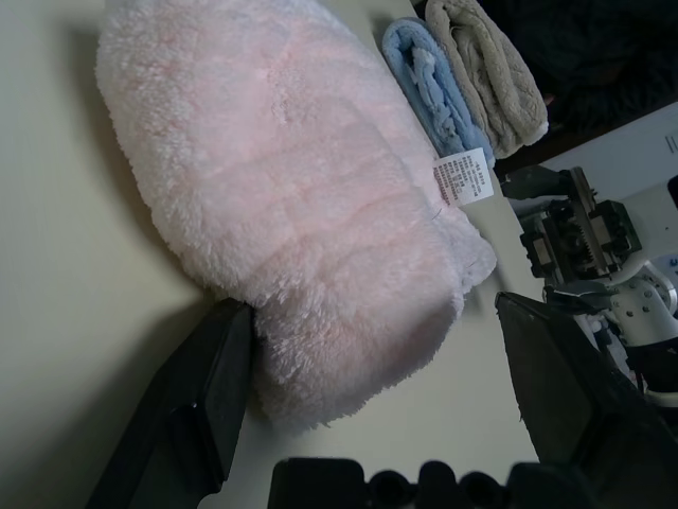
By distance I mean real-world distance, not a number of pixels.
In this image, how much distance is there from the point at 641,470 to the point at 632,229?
0.941 ft

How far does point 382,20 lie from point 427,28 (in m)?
0.078

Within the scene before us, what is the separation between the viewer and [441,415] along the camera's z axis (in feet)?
0.666

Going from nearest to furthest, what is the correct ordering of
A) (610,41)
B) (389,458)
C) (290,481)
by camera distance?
(290,481)
(389,458)
(610,41)

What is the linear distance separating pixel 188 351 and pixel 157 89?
0.065 metres

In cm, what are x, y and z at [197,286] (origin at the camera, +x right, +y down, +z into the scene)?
(-4.1, 0.9, 12.0)

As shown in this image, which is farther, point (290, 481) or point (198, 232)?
point (198, 232)

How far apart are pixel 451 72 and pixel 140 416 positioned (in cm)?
40.2

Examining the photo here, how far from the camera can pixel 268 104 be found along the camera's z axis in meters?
0.117

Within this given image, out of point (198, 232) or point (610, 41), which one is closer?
point (198, 232)

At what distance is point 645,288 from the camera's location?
0.342 m

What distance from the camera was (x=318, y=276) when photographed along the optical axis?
0.117m

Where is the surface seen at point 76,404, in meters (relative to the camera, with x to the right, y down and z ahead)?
(-0.054, 0.030, 0.085)

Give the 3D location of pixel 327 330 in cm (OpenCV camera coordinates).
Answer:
(-0.3, 2.0, 11.4)

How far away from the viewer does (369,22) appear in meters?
0.399

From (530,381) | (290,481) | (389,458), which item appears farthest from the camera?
(389,458)

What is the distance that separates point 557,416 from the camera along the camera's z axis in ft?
0.284

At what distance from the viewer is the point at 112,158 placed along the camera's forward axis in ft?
0.369

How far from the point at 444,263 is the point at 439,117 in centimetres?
31.4

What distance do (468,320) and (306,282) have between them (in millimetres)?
211

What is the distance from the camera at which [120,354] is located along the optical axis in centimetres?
9.5

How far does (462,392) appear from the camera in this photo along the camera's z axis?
0.237 metres

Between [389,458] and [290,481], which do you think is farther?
[389,458]
